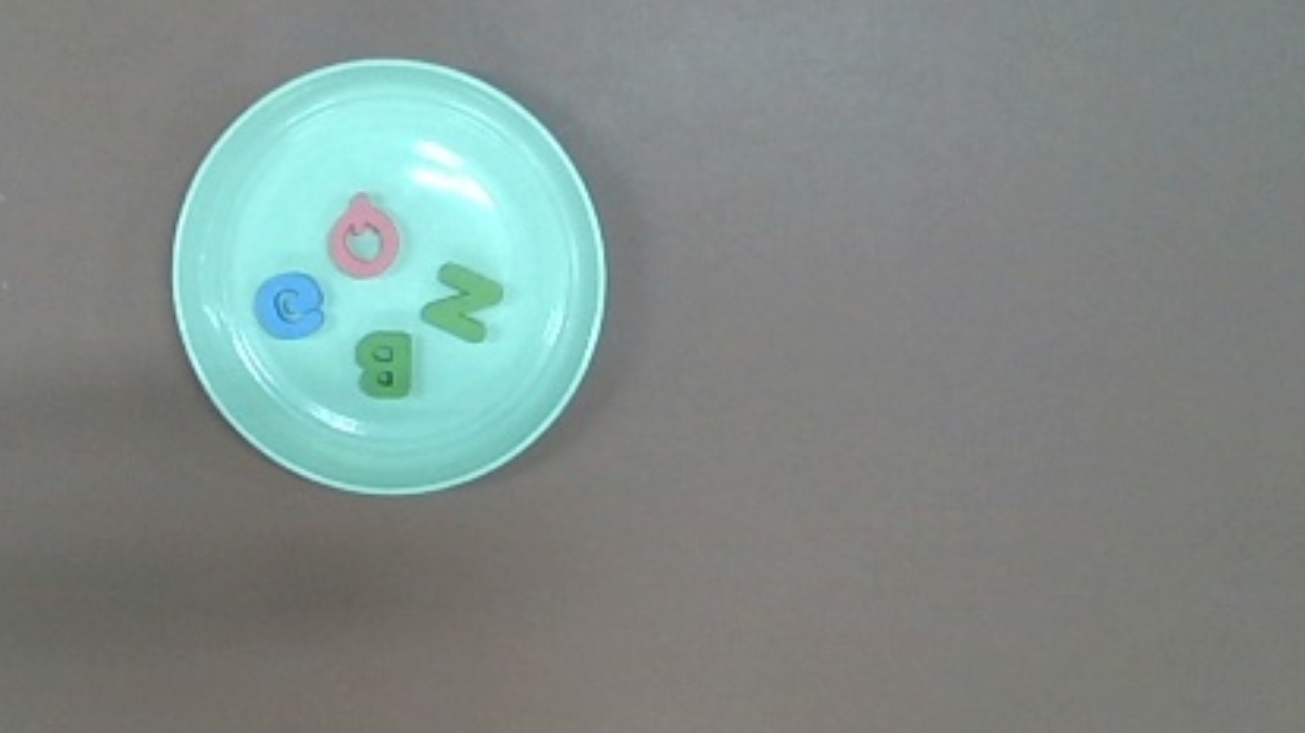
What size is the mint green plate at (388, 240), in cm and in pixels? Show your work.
True size: about 19.8 cm
Edge pixels: (388, 61), (388, 492)
Apparent size = 492 - 61 = 431 px
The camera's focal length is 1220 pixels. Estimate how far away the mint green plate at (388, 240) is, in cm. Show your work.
Distance from the camera = focal length * true size / apparent size = 1220 * 19.8 / 431 = 56.0 cm
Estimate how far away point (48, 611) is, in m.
0.618
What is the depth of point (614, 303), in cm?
58.0
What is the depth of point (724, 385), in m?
0.586
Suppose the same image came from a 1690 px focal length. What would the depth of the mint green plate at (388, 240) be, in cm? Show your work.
Distance from the camera = focal length * true size / apparent size = 1690 * 19.8 / 431 = 77.6 cm
